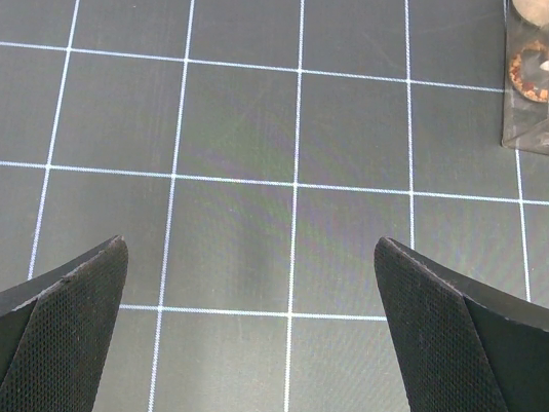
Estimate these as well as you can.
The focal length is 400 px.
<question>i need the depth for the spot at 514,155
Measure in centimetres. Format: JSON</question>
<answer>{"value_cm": 37.9}</answer>
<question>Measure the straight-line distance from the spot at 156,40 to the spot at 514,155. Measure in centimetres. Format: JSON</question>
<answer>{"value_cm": 34.6}</answer>
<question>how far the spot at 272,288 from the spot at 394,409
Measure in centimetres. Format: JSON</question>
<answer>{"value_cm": 13.6}</answer>
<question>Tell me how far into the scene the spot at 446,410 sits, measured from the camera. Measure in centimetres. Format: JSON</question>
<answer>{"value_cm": 9.8}</answer>
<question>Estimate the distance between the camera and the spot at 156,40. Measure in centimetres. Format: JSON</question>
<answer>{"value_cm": 35.7}</answer>
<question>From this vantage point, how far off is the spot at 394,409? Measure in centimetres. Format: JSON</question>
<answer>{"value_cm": 32.3}</answer>
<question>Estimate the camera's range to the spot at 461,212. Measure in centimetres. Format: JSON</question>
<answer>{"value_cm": 36.2}</answer>
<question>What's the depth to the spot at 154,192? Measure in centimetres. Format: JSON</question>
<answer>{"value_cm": 33.1}</answer>
